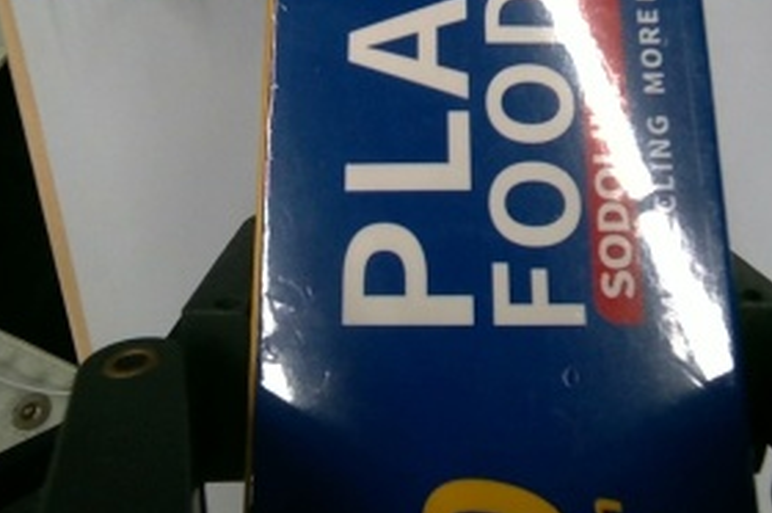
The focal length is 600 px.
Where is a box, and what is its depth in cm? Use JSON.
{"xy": [503, 387], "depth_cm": 6.7}
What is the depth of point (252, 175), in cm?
26.9
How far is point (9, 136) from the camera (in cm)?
32.8
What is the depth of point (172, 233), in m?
0.265
